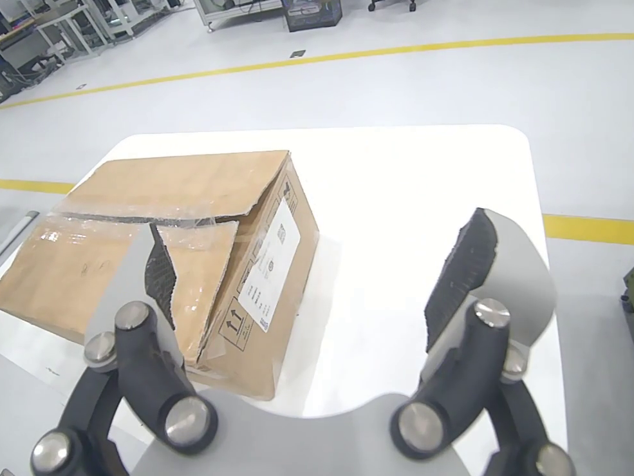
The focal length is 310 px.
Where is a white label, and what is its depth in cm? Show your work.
Location: (264, 282)
Edges: (252, 316), (290, 211)
Size in pixels = √((290 − 252)² + (316 − 211)²) = 112 px
True size ≈ 12.5 cm
Distance = focal length × true size / size in pixels = 310 × 12.5 / 112 = 34.6 cm
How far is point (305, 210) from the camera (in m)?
0.405
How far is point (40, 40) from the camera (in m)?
4.169
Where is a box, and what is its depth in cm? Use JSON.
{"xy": [235, 221], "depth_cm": 30.6}
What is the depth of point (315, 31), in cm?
274.1
